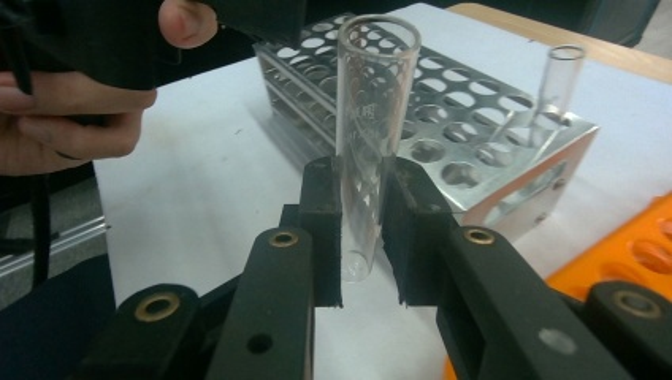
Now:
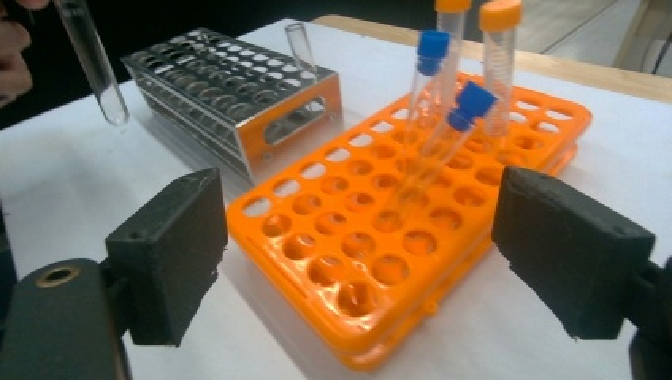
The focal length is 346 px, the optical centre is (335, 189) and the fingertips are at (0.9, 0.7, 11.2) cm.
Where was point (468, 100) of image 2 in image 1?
out of view
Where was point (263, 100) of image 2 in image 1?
[490, 161]
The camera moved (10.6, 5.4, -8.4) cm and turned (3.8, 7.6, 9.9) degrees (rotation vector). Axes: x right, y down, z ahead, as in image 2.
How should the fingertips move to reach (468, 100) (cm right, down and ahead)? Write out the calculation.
Same point in image 1: out of view, so can't triangulate
Depth by eye ~ 15.4 cm
Right of the camera = (x - centre x) * depth / focal length = (468 - 335) * 15.4 / 346 = 5.9 cm
Down from the camera = (y - centre y) * depth / focal length = (100 - 189) * 15.4 / 346 = -4.0 cm
Offset = (right, down, depth) - fingertips = (5.9, -4.0, 15.4) - (0.9, 0.7, 11.2) = (5.0, -4.7, 4.2) cm
Between the fingers? no
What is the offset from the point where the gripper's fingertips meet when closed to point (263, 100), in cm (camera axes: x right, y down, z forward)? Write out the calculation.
Same point in image 1: (490, 161)
Lens distortion: small
Without the rotation = (490, 161) rotated by (-3.8, -7.6, -9.9) degrees = (433, 164)
Disparity in x = 433 - 263 = 170 px
Pixels from centre = 433 - 335 = 98 px
Depth = (focal length * move right - pixels from centre * move ahead) / disparity = (346 * 10.6 - 98 * (-8.4)) / 170 = (3667.6 - (-823.2)) / 170 = 4490.8 / 170 = 26.4 cm
Right of the camera = (x - centre x) * depth / focal length = (263 - 335) * 26.4 / 346 = -5.5 cm
Down from the camera = (y - centre y) * depth / focal length = (100 - 189) * 26.4 / 346 = -6.8 cm
Offset = (right, down, depth) - fingertips = (-5.5, -6.8, 26.4) - (0.9, 0.7, 11.2) = (-6.4, -7.5, 15.2) cm
Between the fingers? no
